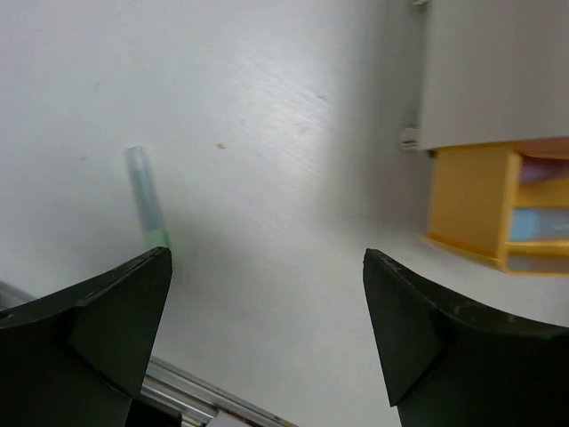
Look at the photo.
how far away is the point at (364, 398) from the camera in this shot 14.8 in
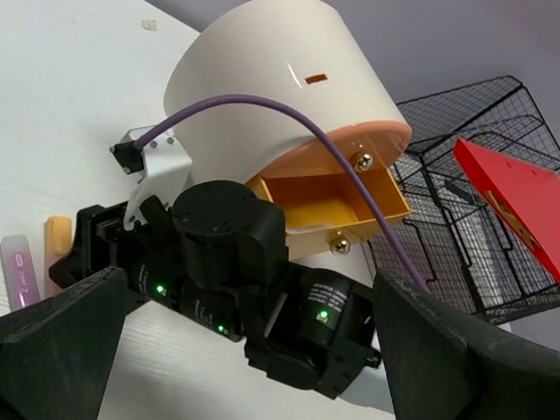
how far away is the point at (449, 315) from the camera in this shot 4.0 in
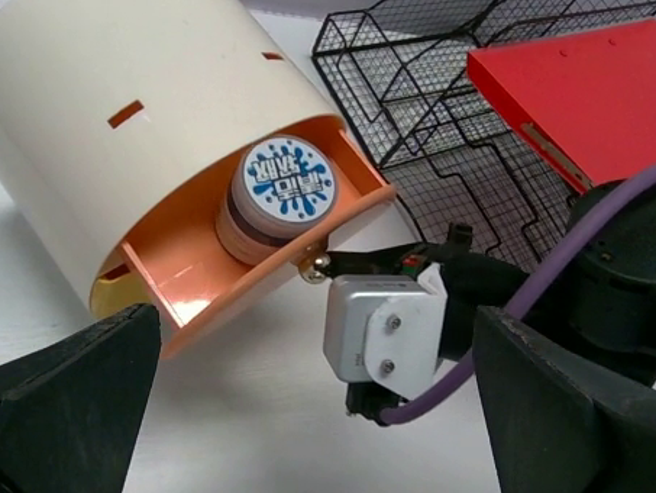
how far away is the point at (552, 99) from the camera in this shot 19.5 in
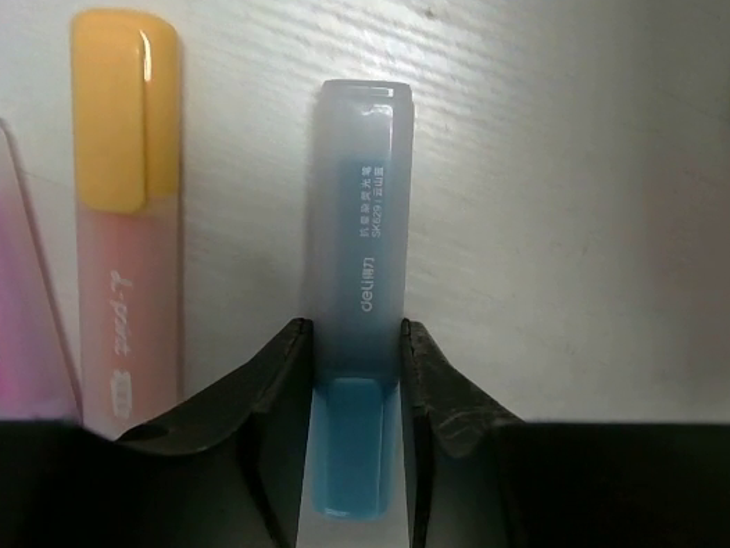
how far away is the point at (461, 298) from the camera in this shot 6.0 in
